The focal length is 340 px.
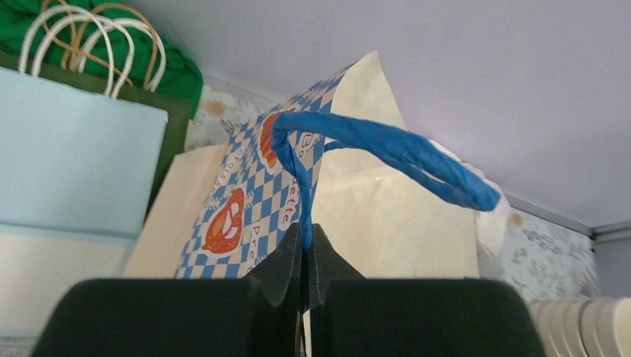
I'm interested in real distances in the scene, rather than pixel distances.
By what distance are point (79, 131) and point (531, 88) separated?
0.558 m

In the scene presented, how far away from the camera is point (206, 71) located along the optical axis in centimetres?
52.4

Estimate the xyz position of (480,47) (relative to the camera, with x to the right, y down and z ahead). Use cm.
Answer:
(19.7, -15.7, 40.1)

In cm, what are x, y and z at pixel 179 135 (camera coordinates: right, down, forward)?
(-17.3, -5.5, 42.5)

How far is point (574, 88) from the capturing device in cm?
43.1

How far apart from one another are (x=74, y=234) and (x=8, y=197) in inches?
2.77

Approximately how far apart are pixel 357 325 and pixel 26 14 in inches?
19.45

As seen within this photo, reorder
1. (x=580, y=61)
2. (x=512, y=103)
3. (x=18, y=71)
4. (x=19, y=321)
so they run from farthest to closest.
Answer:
(x=512, y=103) → (x=580, y=61) → (x=18, y=71) → (x=19, y=321)

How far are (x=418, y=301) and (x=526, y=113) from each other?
552mm

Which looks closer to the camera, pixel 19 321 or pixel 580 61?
pixel 19 321

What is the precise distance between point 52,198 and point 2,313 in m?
0.119

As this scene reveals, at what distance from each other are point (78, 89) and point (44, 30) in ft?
0.222

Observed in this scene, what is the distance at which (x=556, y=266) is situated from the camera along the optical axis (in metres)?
0.664

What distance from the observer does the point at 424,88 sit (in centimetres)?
47.9

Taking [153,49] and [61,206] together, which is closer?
[61,206]

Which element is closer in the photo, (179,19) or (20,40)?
(20,40)

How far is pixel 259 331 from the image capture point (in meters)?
0.038

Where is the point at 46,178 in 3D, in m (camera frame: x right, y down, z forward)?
(-0.289, 0.000, 0.351)

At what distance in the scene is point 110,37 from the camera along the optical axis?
0.382 metres

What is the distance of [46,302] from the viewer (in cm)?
33.8

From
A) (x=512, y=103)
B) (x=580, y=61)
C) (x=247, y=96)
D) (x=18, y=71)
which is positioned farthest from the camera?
(x=247, y=96)

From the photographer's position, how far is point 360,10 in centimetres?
38.6

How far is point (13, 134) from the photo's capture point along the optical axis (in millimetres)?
340
